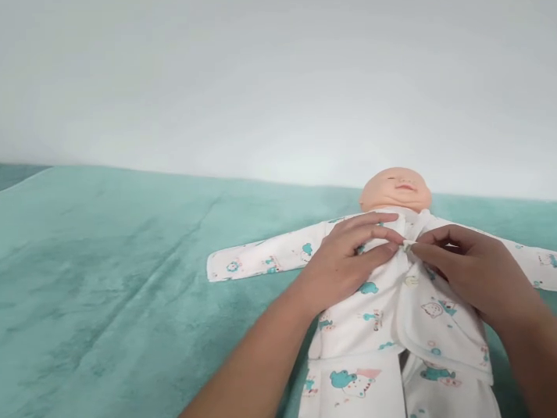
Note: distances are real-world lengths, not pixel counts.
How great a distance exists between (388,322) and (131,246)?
389mm

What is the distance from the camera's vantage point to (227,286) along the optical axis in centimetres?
35.0

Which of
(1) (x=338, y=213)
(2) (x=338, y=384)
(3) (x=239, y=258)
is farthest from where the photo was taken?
(1) (x=338, y=213)

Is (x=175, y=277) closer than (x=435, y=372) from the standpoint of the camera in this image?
No

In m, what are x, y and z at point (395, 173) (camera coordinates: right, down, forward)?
(0.162, -0.068, 0.342)

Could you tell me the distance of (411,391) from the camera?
0.158m

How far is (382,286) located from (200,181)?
1.638ft

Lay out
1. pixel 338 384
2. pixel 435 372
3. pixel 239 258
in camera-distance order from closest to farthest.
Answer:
1. pixel 435 372
2. pixel 338 384
3. pixel 239 258

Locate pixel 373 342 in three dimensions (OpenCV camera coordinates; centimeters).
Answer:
(7.4, 14.4, 18.1)

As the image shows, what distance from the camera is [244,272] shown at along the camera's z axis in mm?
348

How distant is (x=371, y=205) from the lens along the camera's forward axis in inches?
13.48

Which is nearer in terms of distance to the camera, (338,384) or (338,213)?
(338,384)

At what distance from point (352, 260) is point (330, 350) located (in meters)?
0.105

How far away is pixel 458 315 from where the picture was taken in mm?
174

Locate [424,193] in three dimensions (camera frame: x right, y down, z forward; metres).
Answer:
(0.189, -0.031, 0.309)

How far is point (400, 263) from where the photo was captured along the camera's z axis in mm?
218

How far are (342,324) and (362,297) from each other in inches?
1.40

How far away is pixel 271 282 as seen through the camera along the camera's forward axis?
13.74 inches

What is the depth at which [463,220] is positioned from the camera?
37.0 cm

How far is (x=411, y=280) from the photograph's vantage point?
0.659 feet

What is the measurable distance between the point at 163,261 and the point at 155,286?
0.165 ft

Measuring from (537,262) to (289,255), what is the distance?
1.036ft

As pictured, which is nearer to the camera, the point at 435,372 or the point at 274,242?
the point at 435,372
